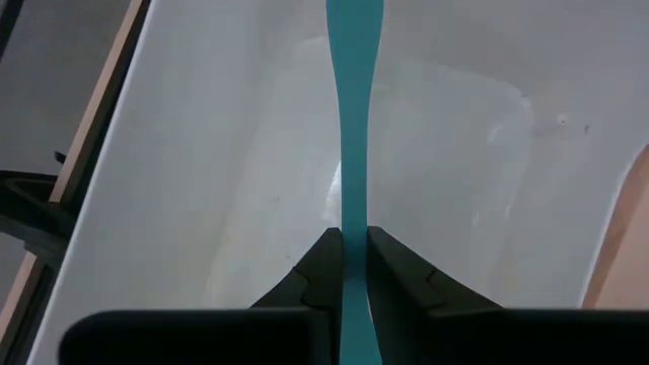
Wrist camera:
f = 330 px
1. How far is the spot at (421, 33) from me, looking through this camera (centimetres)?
15.7 centimetres
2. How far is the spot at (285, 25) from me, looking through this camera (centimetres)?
16.7 centimetres
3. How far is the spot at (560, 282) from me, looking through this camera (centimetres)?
14.2 centimetres
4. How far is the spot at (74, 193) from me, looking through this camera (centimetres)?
17.0 centimetres
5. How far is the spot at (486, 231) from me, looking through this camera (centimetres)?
14.8 centimetres
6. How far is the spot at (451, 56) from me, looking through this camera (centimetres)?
15.5 centimetres
